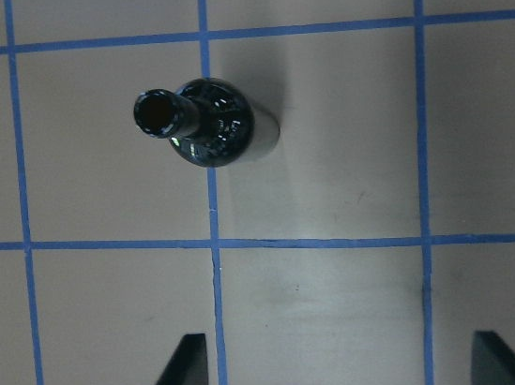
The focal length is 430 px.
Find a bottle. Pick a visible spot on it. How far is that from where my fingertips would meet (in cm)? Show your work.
Where the fingertips would meet: at (336, 342), depth ≈ 16.0 cm
Bottle: at (209, 122), depth ≈ 29.8 cm
Forward = object depth − fingertip depth = 29.8 − 16.0 = 13.8 cm
Right of the fingertips ≈ -7.7 cm
Down from the fingertips ≈ -10.2 cm
Straight-line distance = √(forward² + right² + down²) = √(13.8² + (-7.7)² + (-10.2)²) = 18.8 cm
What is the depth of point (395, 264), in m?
0.49
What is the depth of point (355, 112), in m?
0.48
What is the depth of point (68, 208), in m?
0.52
